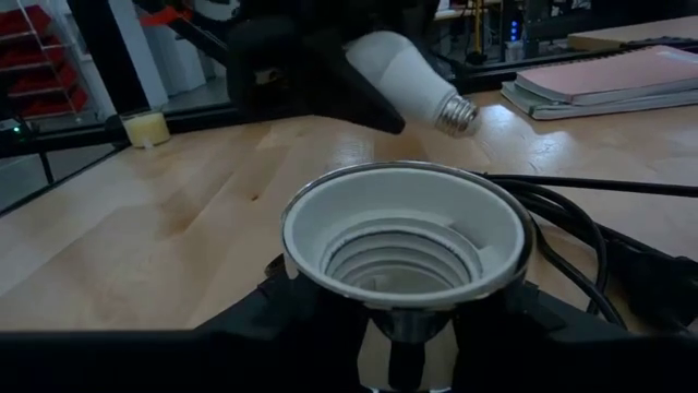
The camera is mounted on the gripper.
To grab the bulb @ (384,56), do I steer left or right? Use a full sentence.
The lateral correction needed for the bulb @ (384,56) is to the right.
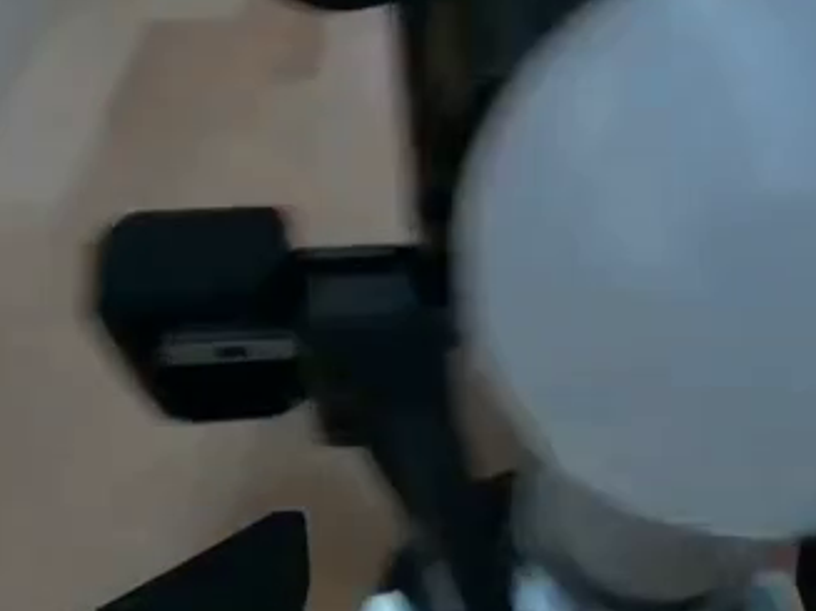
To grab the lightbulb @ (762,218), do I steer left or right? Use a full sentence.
The lateral correction needed for the lightbulb @ (762,218) is to the right.
